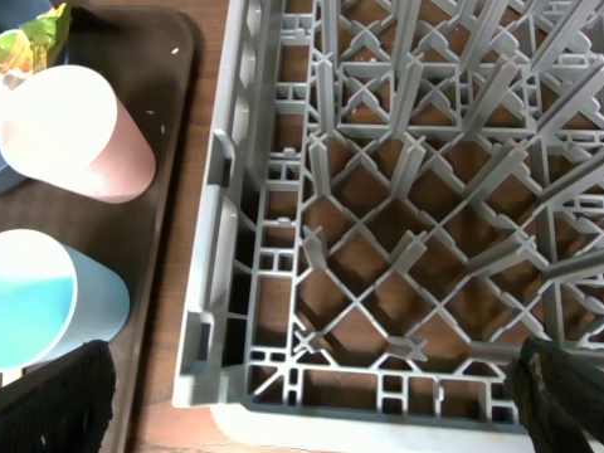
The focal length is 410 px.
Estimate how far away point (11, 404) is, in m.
0.066
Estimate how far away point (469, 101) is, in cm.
30.6
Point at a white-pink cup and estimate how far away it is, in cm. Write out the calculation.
Position in the image: (72, 140)
Edge pixels: (64, 188), (101, 76)
Size in pixels = √((101 - 64)² + (188 - 76)²) = 118 px
Actual size ≈ 7.5 cm
Distance from the camera = focal length × actual size / size in pixels = 410 × 7.5 / 118 = 26.1 cm
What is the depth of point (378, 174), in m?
0.296
